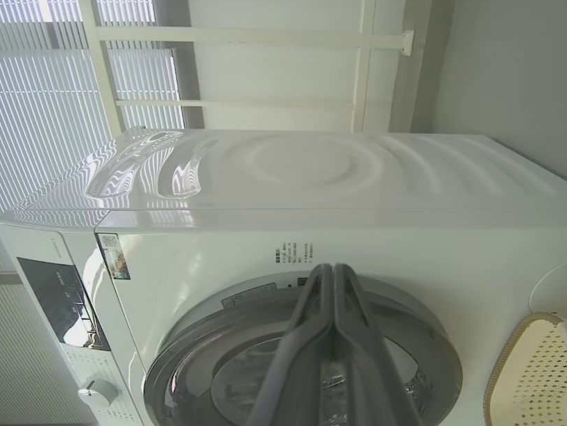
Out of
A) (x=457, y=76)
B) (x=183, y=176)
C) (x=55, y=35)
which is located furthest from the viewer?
(x=55, y=35)

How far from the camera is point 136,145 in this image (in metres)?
0.673

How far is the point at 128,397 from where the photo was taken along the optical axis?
545mm

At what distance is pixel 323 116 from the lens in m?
1.335

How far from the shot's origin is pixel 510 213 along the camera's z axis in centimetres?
42.6

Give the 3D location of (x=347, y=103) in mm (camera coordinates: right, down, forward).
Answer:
(237, -408, 1305)

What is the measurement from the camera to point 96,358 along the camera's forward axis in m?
0.508

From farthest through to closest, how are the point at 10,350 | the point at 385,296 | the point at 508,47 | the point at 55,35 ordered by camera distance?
the point at 10,350 → the point at 55,35 → the point at 508,47 → the point at 385,296

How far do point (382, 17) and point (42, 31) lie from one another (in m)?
1.175

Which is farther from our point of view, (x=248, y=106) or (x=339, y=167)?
(x=248, y=106)

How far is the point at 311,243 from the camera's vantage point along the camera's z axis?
40.9 centimetres

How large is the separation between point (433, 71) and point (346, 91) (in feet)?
1.097

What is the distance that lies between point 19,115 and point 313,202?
4.773 ft

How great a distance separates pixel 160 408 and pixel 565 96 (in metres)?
0.832

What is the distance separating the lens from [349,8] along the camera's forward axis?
116.8 centimetres

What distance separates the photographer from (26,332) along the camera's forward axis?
1860mm

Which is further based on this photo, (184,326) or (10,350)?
(10,350)

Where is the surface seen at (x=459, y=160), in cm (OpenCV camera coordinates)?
(32.5, -9.8, 61.4)

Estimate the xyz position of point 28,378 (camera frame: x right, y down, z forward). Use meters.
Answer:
(-1.475, 0.957, 2.008)

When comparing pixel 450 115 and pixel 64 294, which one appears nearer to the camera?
pixel 64 294

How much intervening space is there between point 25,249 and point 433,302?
0.523m

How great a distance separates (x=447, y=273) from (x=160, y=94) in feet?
4.013

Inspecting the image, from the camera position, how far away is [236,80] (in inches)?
51.10
